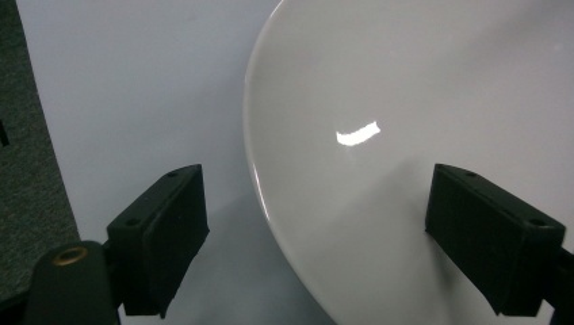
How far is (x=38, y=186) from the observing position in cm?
81.8

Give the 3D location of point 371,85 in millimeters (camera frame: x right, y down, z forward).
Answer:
(35, -31, 119)

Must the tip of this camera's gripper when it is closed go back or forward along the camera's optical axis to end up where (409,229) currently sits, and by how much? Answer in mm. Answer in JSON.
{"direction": "back", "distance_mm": 18}

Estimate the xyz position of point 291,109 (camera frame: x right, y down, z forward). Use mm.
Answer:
(2, -20, 109)

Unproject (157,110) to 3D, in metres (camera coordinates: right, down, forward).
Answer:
(-0.060, -0.024, 0.136)

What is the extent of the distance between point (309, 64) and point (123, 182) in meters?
0.090

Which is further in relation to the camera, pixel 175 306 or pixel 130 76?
pixel 130 76

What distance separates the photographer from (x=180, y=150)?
12.8 cm

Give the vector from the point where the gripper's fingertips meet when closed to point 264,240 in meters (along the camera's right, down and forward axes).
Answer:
(-0.019, 0.024, 0.003)

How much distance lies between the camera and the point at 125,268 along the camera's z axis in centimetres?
6.3

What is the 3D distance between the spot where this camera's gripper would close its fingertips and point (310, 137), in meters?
0.018

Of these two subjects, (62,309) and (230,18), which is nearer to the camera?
(62,309)

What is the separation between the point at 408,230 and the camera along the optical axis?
94mm

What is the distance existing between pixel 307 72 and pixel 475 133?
0.239ft

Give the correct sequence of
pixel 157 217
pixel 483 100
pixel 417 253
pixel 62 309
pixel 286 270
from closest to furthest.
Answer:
pixel 62 309
pixel 157 217
pixel 417 253
pixel 286 270
pixel 483 100

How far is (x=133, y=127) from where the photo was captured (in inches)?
5.19

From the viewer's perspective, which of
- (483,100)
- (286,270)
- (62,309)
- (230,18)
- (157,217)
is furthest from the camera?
(230,18)

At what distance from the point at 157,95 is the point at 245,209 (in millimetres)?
70

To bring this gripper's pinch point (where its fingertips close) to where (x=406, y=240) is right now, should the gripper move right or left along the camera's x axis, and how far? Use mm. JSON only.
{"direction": "right", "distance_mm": 28}

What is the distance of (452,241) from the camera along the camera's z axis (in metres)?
0.082

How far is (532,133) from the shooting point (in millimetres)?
133

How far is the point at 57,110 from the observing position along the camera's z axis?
134mm

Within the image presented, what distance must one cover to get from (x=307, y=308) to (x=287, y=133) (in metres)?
0.064

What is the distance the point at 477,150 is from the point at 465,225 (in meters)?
0.052

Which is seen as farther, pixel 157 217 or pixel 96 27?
pixel 96 27

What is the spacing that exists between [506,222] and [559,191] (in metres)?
0.092

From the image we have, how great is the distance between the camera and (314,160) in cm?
10.0
